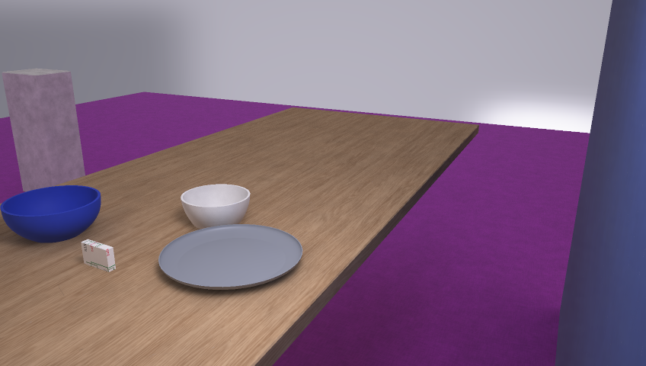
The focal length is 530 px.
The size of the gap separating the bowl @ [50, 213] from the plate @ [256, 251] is 158 millimetres.
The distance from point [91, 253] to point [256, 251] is 248 millimetres.
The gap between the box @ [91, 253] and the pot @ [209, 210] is 163 millimetres.
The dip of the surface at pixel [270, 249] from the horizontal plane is 0°.
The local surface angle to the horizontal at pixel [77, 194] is 80°.
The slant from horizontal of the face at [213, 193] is 76°.
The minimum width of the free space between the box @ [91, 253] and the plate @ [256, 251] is 65 millimetres.
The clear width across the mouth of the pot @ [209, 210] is 117 millimetres.
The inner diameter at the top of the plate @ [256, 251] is 216 millimetres.
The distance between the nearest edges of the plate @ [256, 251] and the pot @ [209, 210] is 9 millimetres.
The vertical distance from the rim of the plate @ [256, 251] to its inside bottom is 14 millimetres.
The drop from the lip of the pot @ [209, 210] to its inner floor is 50 millimetres.
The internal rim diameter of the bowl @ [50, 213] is 146 millimetres.
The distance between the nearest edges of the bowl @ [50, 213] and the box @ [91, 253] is 72 millimetres.
